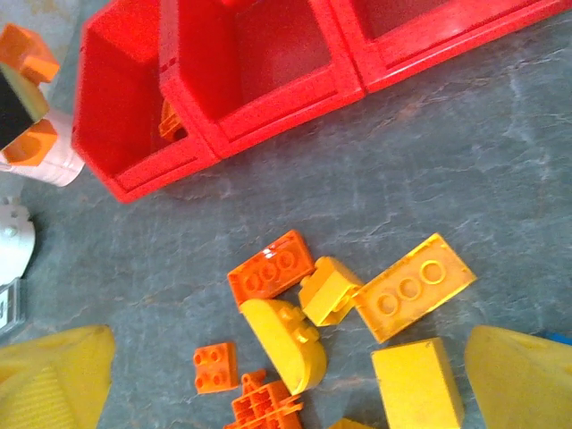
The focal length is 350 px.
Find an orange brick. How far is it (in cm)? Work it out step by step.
Location: (271, 267)
Edge pixels: (257, 253), (283, 291)
Span in the image = √((283 − 257)² + (291 − 253)²) = 46 px
Physical span ≈ 3.4 cm
Depth = focal length × physical span / span in the image = 350 × 3.4 / 46 = 25.9 cm
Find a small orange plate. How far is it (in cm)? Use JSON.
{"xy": [214, 366], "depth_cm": 25.5}
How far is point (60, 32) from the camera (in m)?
0.60
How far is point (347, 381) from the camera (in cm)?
21.4
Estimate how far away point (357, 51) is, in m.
0.21
